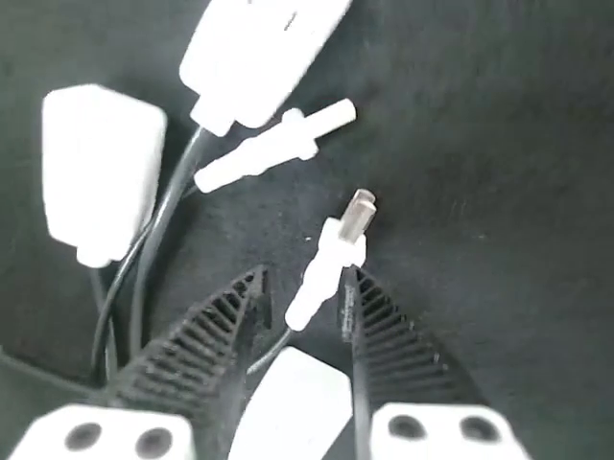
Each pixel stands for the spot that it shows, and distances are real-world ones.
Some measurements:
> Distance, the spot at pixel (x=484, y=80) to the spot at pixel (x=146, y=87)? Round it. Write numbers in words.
Ten centimetres
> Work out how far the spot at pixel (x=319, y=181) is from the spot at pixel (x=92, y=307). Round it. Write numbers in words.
Ten centimetres
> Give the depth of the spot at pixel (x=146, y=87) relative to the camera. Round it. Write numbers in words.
Fourteen centimetres
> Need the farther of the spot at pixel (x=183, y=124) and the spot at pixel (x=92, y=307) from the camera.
The spot at pixel (x=92, y=307)
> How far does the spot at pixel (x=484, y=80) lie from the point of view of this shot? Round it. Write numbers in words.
Thirteen centimetres
